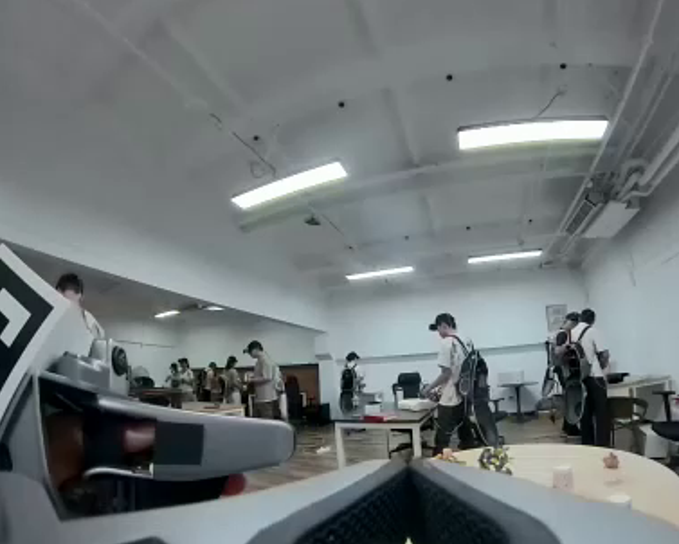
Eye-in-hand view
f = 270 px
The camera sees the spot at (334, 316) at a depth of 620.3 cm.
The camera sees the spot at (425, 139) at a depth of 288.7 cm.
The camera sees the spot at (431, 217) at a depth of 414.2 cm.
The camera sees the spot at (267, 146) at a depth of 317.7 cm.
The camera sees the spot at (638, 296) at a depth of 230.0 cm.
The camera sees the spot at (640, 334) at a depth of 217.6 cm.
